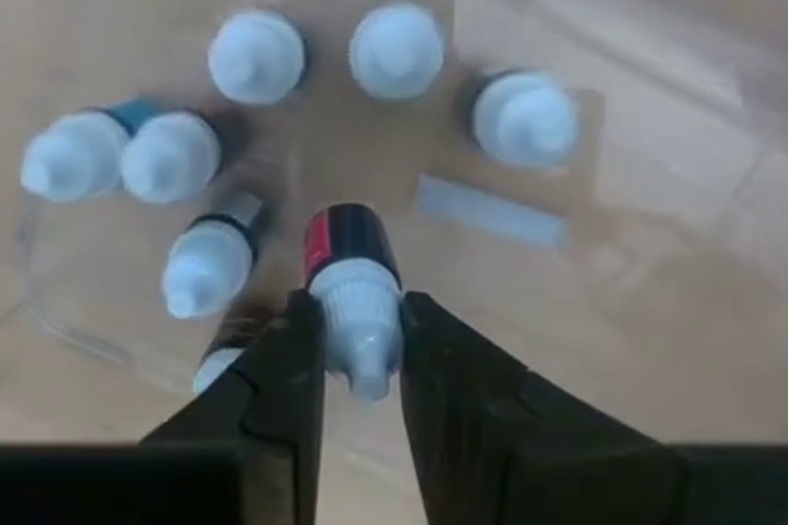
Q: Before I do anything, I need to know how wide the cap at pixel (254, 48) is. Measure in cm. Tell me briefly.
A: About 2 centimetres.
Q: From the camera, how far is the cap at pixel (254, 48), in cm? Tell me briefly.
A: About 11 centimetres.
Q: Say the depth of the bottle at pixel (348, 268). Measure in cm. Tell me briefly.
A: The camera is 11 centimetres from the bottle at pixel (348, 268).
